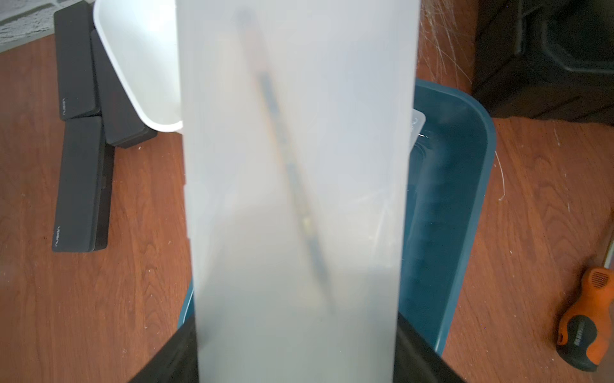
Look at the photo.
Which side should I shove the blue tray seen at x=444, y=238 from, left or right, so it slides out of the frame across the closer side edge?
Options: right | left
left

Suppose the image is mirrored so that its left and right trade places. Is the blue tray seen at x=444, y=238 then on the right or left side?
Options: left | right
left

